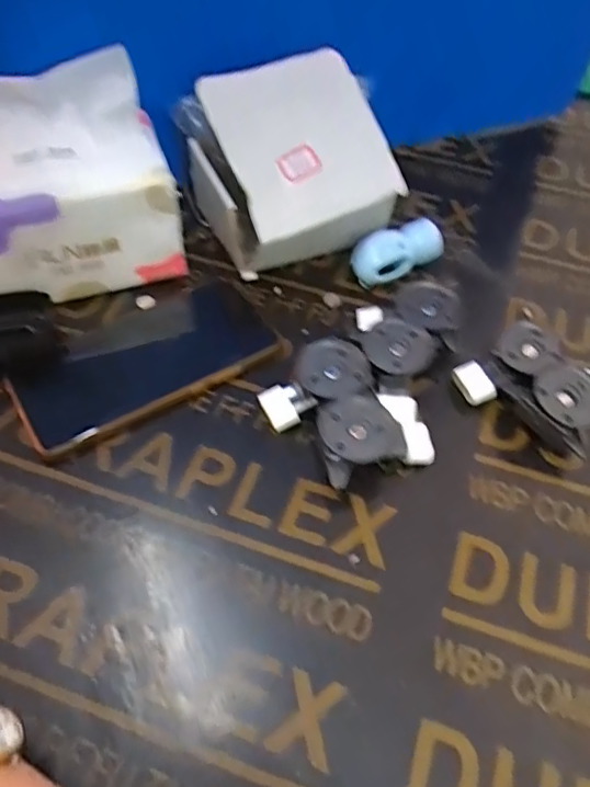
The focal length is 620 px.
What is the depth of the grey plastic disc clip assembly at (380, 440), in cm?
35.8
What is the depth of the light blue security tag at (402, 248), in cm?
45.1
